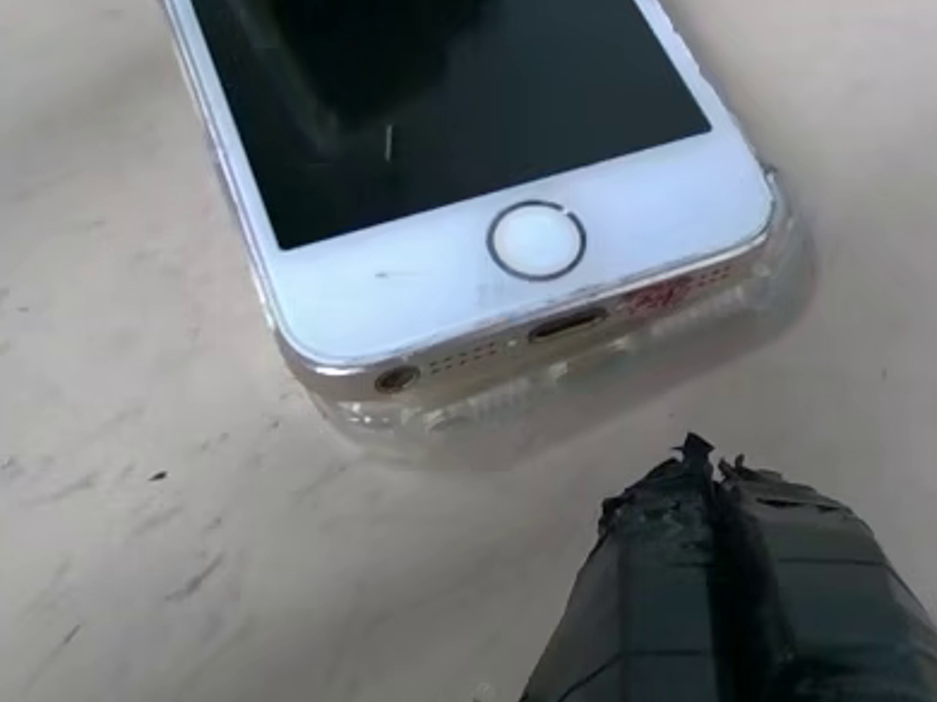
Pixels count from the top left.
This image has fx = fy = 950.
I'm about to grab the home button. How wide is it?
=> 1.1 centimetres.
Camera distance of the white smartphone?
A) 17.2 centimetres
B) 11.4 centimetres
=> B
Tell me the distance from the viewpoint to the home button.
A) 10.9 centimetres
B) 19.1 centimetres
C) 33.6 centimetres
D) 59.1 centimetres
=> A
